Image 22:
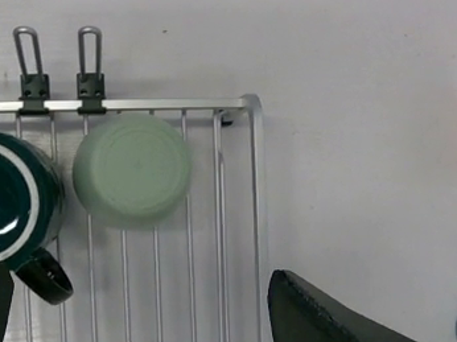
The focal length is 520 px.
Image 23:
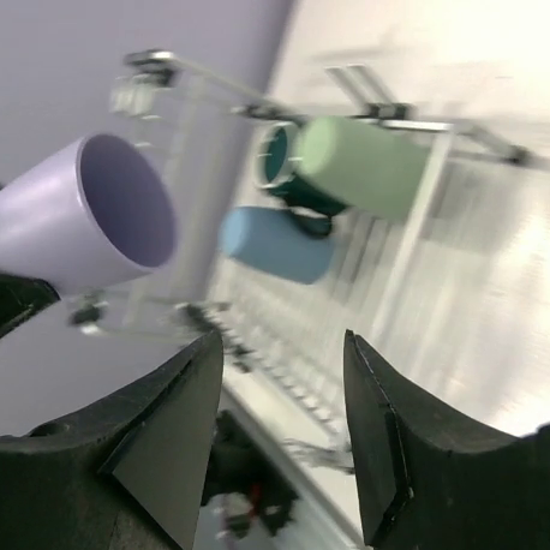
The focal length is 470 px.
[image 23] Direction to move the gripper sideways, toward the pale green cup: right.
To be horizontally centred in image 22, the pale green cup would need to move right.
